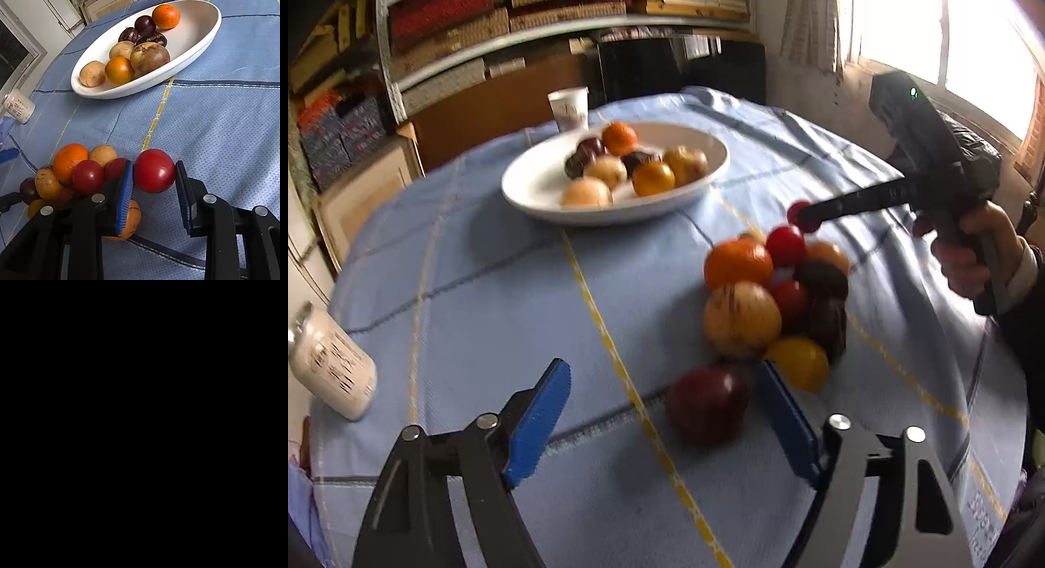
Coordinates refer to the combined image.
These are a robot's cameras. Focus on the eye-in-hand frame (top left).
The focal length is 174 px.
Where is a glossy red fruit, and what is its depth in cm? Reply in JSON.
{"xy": [154, 170], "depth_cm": 10.7}
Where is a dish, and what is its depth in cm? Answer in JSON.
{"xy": [198, 33], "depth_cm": 22.5}
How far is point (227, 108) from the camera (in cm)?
14.9
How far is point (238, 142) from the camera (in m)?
0.13
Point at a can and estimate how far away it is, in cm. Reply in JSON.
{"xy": [19, 107], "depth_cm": 33.0}
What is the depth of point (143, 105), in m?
0.20
